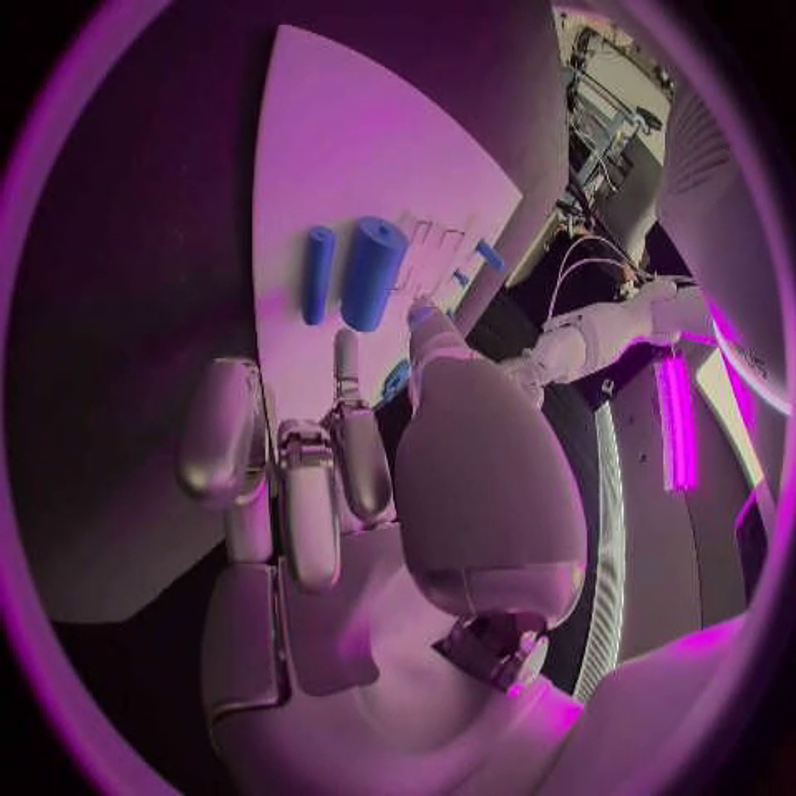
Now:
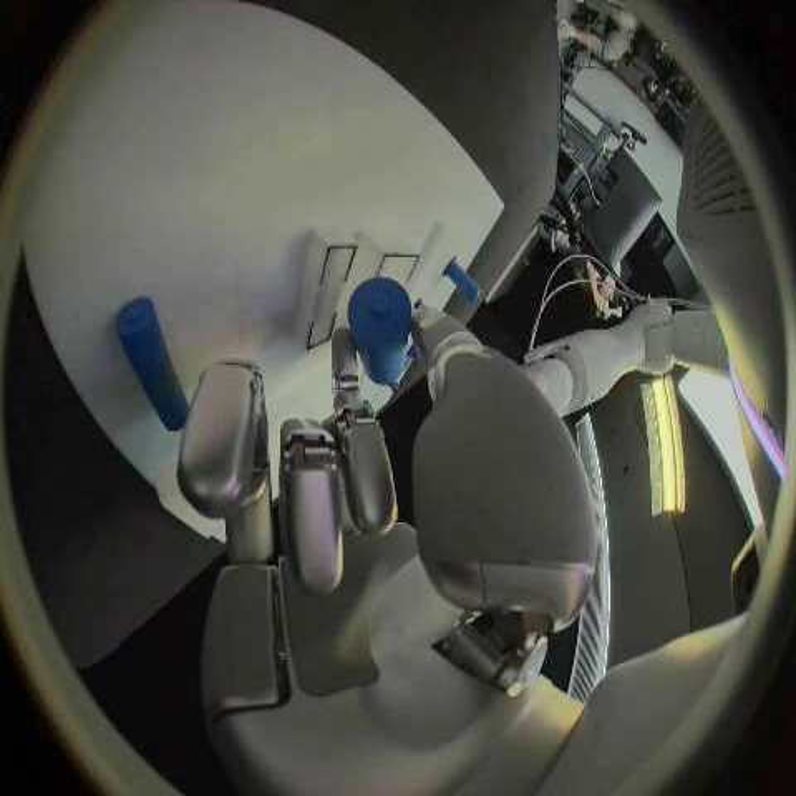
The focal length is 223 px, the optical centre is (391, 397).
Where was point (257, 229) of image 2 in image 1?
[379, 205]
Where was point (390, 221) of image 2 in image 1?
[444, 209]
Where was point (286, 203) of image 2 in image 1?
[395, 192]
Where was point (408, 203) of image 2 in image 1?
[456, 197]
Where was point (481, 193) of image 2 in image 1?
[502, 186]
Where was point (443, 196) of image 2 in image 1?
[477, 191]
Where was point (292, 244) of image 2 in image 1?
[393, 218]
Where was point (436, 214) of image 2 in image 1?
[472, 204]
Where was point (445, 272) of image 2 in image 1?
[476, 249]
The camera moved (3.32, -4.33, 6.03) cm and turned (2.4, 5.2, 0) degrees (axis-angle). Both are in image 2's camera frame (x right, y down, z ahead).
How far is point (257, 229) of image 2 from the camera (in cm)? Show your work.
In image 1: (379, 205)
Lens distortion: too large to triangulate
Depth by eye ≈ 6.9 cm
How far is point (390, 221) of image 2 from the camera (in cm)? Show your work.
In image 1: (444, 209)
Lens distortion: too large to triangulate
Depth by eye ≈ 12.3 cm
